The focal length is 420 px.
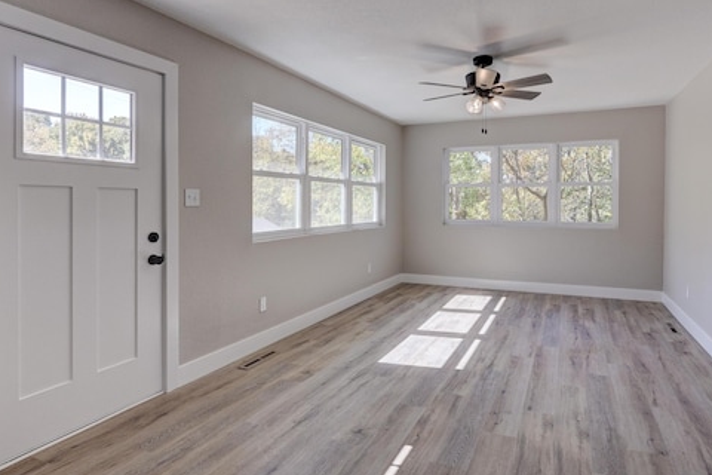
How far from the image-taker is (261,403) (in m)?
2.80

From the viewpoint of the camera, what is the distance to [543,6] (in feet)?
7.93

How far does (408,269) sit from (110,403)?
177 inches

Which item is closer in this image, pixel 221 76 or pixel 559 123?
pixel 221 76

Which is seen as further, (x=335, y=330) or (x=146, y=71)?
(x=335, y=330)

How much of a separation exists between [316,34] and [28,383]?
266 centimetres

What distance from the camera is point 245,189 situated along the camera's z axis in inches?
139

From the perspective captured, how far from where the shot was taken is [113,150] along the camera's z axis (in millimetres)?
2618

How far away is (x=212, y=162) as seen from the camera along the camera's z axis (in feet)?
10.6

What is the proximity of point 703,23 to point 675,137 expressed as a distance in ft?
7.44

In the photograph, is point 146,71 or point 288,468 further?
point 146,71

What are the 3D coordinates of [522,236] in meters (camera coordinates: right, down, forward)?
(2.35, -0.01, 5.72)

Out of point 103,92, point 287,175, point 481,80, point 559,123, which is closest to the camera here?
point 103,92

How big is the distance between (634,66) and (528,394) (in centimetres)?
291

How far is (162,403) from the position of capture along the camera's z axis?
9.43ft

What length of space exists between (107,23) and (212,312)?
1.99 m

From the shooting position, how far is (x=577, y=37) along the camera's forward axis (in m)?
2.84

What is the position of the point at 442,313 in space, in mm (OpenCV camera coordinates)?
(991, 846, 4732)

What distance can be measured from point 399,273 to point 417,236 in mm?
631

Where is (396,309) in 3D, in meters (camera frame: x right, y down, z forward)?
(0.50, 0.83, 4.98)

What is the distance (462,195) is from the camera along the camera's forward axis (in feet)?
20.2

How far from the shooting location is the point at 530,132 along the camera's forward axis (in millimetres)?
5532

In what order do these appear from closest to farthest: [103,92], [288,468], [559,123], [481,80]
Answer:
[288,468] < [103,92] < [481,80] < [559,123]
